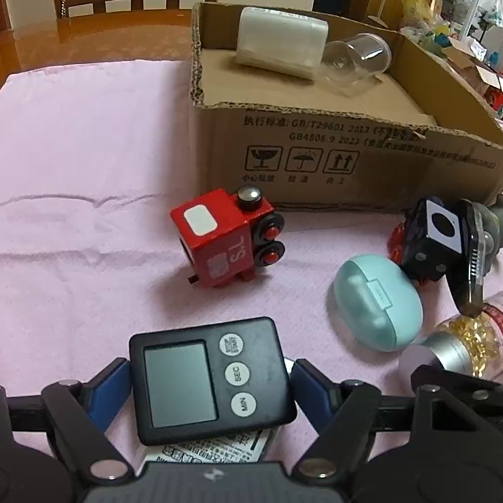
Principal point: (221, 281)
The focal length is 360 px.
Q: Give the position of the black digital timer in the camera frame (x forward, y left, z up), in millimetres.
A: (142, 1, -41)
